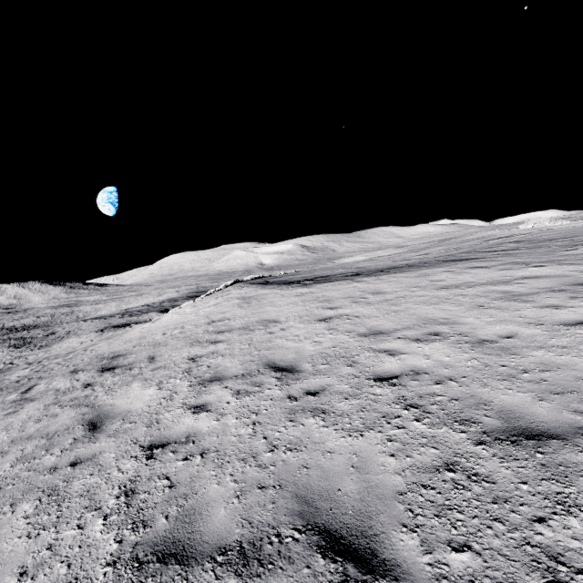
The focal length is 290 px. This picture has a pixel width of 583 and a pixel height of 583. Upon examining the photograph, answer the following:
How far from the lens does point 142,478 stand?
4.07 m

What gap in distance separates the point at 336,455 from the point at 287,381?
2.41 m

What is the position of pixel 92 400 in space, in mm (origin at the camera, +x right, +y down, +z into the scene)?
(-5382, 2944, 7883)

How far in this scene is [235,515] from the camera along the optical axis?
3148 mm

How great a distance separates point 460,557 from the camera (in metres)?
2.34

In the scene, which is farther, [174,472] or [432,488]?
[174,472]

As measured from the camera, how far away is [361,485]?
127 inches

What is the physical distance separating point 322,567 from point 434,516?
3.69ft

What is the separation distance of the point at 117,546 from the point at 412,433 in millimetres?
3607

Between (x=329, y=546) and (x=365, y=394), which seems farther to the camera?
(x=365, y=394)

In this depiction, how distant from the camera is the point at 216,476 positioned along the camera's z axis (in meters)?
3.79

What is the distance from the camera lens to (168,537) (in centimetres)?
303

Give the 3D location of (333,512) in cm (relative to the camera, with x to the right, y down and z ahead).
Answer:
(43, 224, 295)

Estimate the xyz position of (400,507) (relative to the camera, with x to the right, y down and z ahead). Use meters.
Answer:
(1.07, 2.13, 2.86)

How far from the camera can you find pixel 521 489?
2.78 metres

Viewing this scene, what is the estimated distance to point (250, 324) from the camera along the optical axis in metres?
10.9

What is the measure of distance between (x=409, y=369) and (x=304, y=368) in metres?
2.17

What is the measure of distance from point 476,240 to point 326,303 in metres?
17.3

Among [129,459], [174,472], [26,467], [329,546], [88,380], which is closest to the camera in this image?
[329,546]

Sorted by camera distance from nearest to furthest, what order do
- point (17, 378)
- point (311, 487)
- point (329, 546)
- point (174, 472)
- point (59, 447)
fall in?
point (329, 546)
point (311, 487)
point (174, 472)
point (59, 447)
point (17, 378)

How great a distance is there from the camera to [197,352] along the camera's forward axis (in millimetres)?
9391

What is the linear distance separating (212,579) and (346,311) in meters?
7.70
